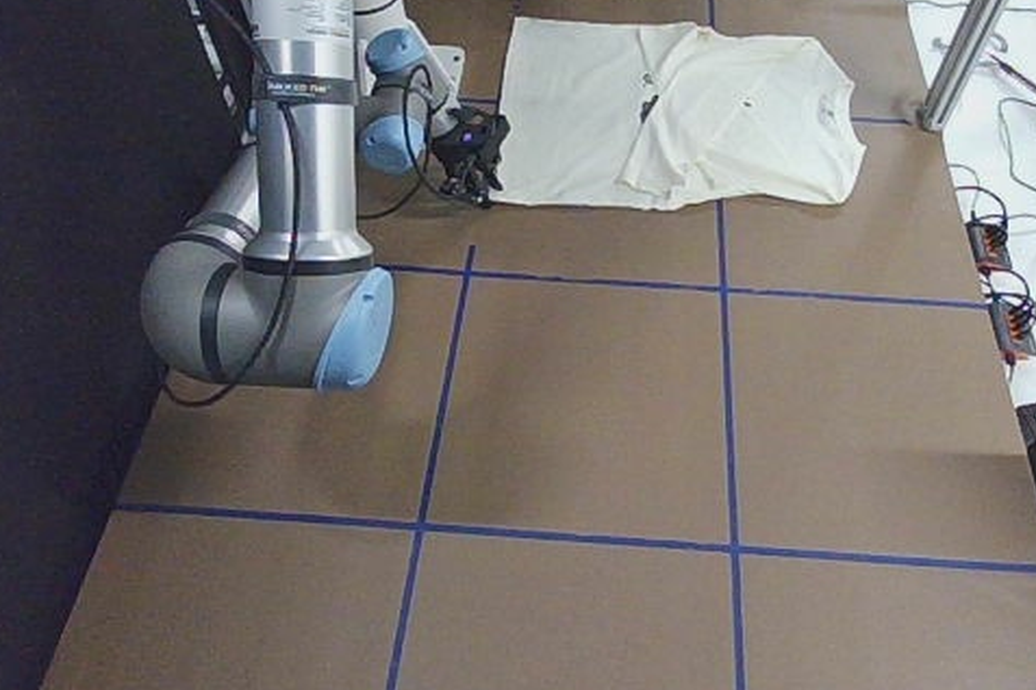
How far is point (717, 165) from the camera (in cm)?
138.0
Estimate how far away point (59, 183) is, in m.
0.94
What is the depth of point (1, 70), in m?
0.83
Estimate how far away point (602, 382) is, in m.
1.14
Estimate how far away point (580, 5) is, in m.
1.65
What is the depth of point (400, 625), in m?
0.95
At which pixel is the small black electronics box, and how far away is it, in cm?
(987, 239), 137.8 cm
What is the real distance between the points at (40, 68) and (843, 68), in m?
1.29
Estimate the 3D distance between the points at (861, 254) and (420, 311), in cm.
69.9
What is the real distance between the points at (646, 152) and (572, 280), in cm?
30.2
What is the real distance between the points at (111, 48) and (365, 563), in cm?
72.6
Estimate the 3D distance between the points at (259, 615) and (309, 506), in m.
0.14
